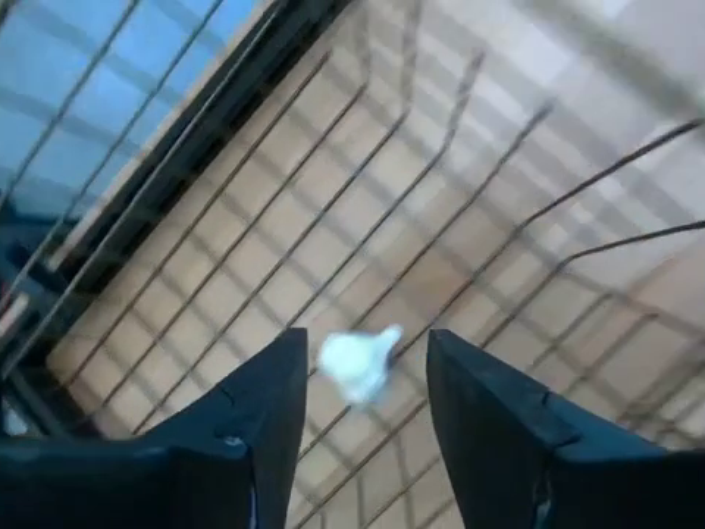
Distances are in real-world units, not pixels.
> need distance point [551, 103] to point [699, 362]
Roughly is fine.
13 cm.
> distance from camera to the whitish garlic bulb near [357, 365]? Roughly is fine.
22 cm.
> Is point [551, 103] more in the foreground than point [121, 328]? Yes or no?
Yes.
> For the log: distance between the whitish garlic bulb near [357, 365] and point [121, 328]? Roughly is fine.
15 cm.
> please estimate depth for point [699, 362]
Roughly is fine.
21 cm.
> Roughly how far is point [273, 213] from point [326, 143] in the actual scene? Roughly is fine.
5 cm.
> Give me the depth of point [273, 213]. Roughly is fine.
25 cm.
